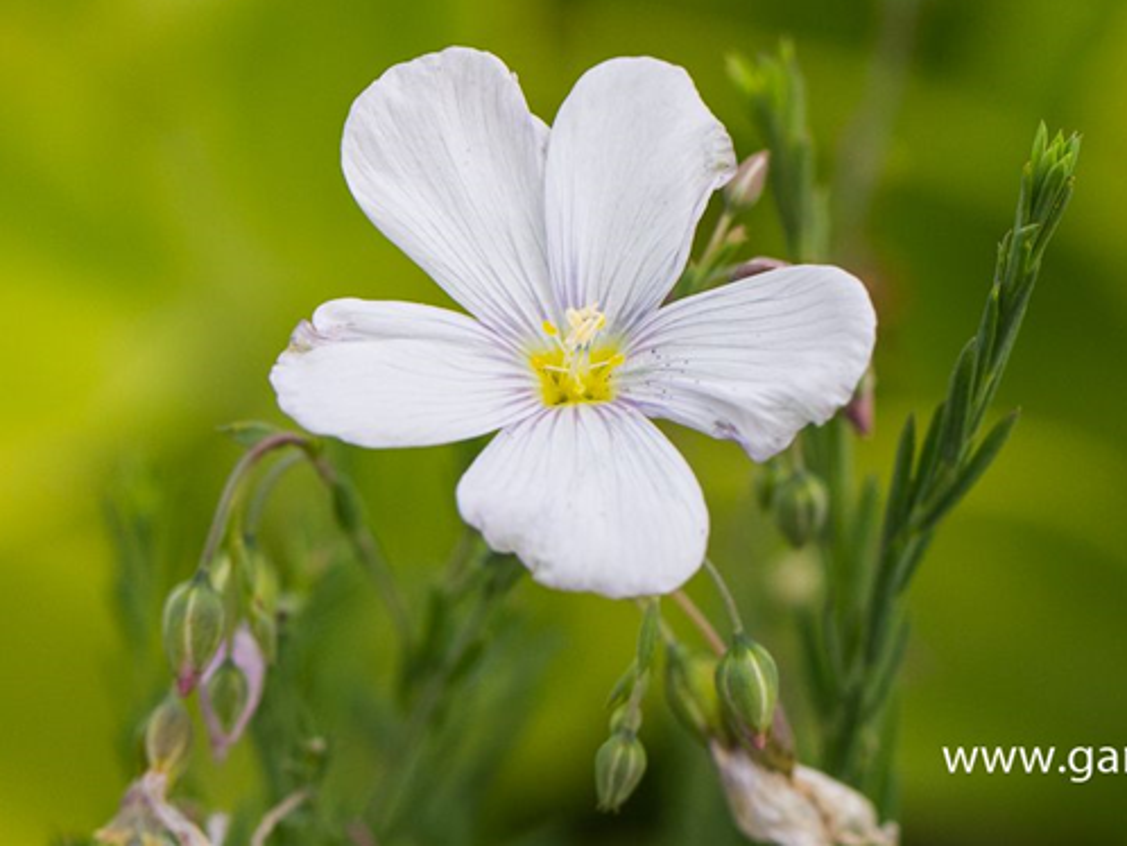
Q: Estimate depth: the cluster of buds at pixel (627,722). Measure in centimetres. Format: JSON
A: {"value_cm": 12.2}
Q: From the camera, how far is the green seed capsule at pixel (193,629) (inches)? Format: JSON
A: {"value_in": 4.9}
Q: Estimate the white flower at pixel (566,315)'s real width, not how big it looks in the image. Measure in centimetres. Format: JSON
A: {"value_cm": 2.5}
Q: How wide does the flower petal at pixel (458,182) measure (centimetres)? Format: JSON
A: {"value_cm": 0.9}
